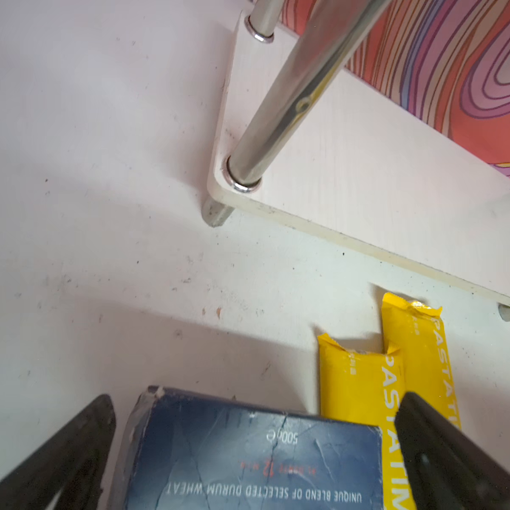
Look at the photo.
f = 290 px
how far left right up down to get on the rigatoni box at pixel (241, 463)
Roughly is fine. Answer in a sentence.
Jog 0 inches left and 2 inches down.
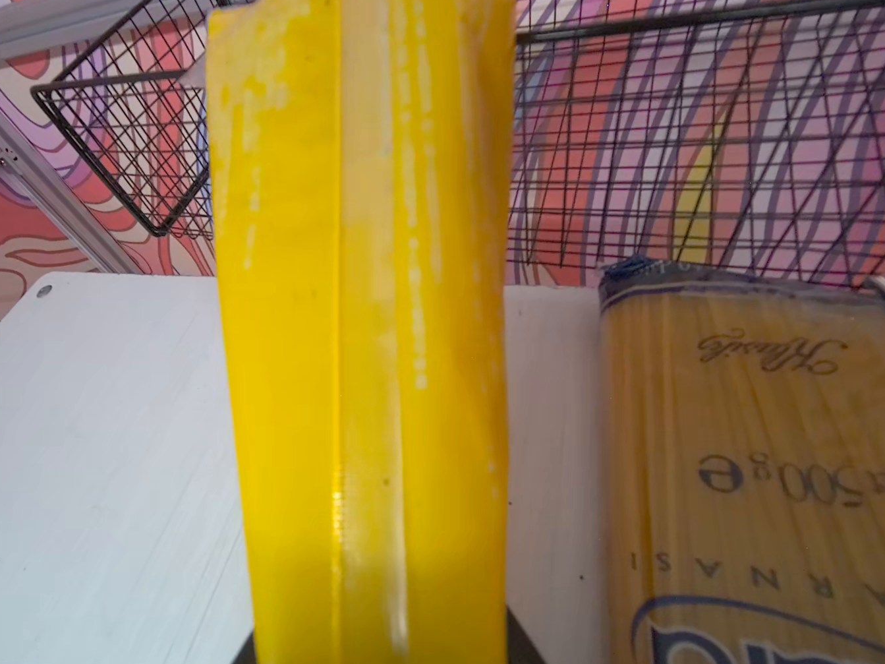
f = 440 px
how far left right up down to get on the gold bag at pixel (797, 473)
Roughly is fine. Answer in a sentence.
Jog 4 inches right and 1 inch up.
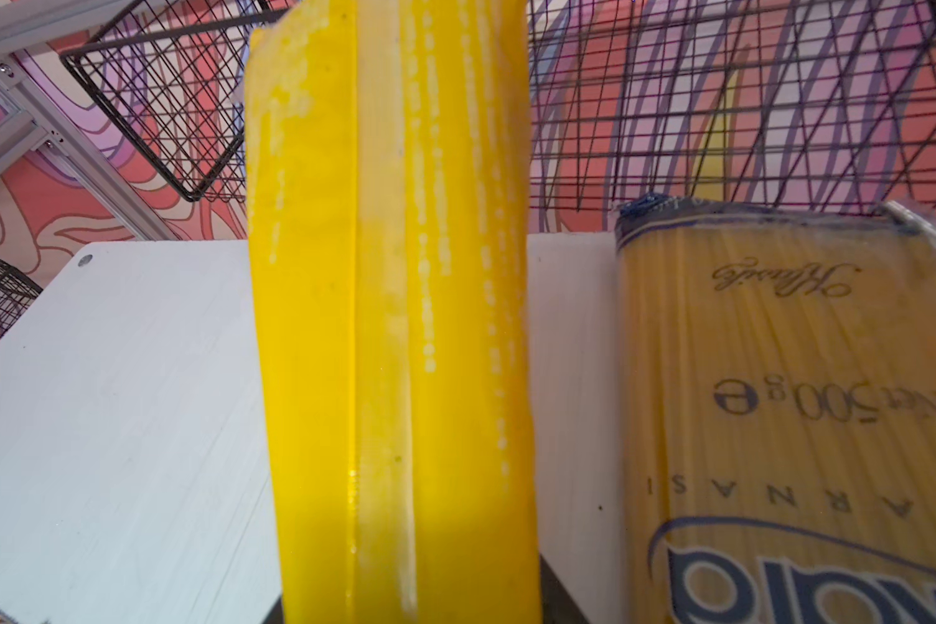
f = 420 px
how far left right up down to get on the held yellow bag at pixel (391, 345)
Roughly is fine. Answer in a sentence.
Jog 0 inches left and 2 inches up.
